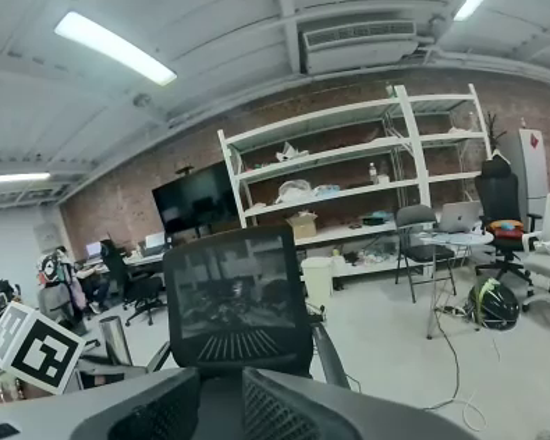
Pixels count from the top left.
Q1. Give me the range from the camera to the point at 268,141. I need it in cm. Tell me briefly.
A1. Depth: 294 cm.

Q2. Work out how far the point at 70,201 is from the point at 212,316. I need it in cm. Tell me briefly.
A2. 569 cm or so.

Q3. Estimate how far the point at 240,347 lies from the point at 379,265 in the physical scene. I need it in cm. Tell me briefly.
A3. Roughly 227 cm.

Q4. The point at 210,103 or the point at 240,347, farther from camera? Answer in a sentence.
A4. The point at 210,103 is more distant.

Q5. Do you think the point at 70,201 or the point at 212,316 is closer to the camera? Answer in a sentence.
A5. The nearer one is the point at 212,316.

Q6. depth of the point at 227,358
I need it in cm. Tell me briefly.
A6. Roughly 63 cm from the viewpoint.

